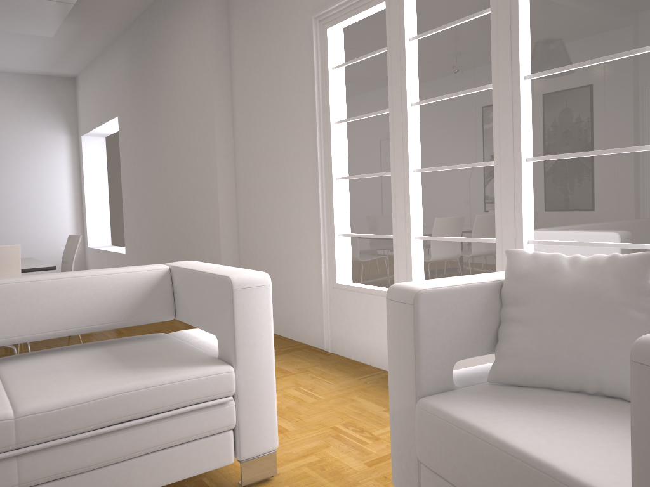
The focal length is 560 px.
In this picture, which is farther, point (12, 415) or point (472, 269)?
point (472, 269)

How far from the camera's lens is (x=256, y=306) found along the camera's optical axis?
87.2 inches

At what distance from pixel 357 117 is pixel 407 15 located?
0.76 metres

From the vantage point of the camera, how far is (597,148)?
251 cm

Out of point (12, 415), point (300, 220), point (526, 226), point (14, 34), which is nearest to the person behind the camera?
point (12, 415)

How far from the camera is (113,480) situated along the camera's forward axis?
1919mm

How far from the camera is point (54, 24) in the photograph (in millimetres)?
6540

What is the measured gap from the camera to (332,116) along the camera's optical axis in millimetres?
4084

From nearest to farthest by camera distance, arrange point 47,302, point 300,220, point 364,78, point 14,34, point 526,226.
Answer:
1. point 47,302
2. point 526,226
3. point 364,78
4. point 300,220
5. point 14,34

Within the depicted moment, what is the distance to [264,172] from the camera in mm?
4909

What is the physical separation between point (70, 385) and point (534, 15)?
2.59 m

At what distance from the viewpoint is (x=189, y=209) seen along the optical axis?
19.3 feet

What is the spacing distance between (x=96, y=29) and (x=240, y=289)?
645 cm

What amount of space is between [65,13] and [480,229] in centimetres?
541

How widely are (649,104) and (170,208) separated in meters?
5.09

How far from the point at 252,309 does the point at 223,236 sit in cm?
320

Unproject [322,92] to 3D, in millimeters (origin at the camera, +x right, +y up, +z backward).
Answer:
(-21, 1020, -4130)

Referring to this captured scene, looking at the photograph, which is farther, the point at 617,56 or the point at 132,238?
the point at 132,238

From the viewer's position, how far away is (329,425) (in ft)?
9.29

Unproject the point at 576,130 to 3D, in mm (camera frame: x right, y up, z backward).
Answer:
(1156, 467, -2591)

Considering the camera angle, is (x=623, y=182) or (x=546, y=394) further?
(x=623, y=182)

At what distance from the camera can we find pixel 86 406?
6.07 ft

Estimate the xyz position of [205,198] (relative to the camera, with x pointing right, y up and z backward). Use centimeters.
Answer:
(-118, 32, -554)
